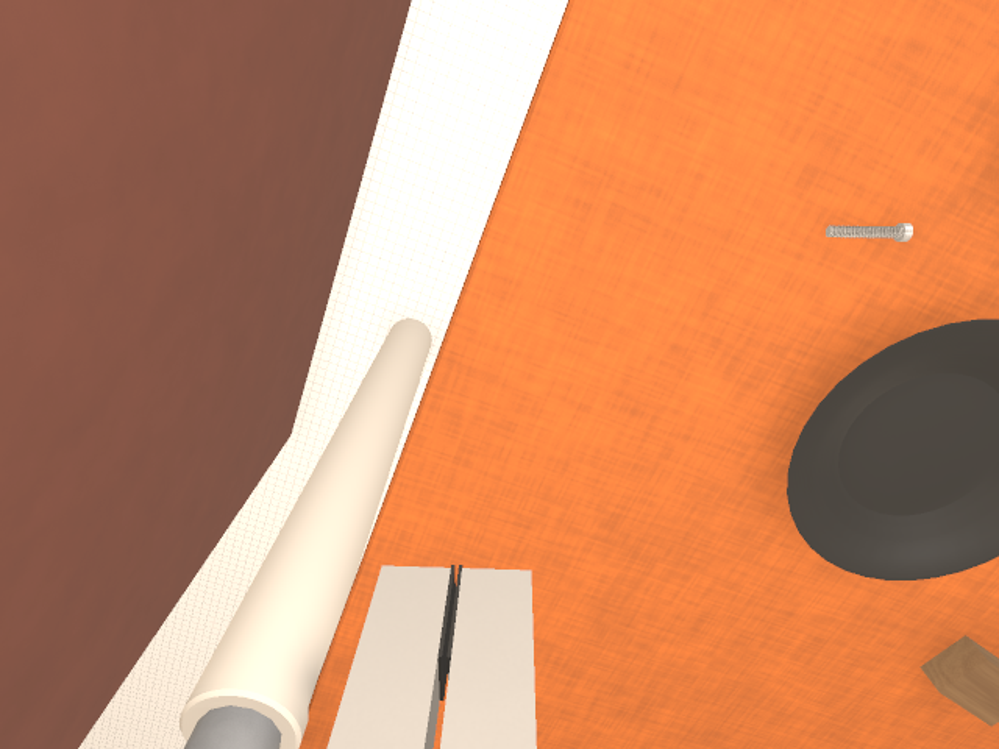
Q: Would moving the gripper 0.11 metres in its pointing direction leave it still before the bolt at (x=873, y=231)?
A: Yep
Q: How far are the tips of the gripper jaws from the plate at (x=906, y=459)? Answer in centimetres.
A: 34.4 centimetres
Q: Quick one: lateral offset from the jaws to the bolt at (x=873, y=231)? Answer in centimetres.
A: 19.1 centimetres right
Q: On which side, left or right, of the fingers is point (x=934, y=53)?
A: Right
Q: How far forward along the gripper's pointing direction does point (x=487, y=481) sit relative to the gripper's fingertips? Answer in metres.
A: 0.215 metres
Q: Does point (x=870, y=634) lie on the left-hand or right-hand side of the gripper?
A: Right
